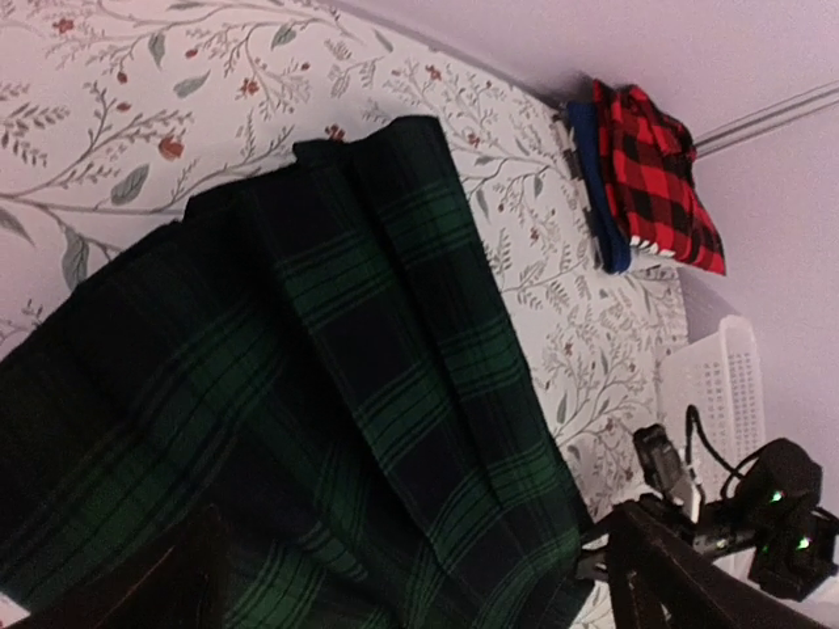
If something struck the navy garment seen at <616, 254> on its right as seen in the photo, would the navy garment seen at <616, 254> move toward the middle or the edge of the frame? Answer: the middle
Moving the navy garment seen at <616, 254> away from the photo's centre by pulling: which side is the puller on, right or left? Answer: right
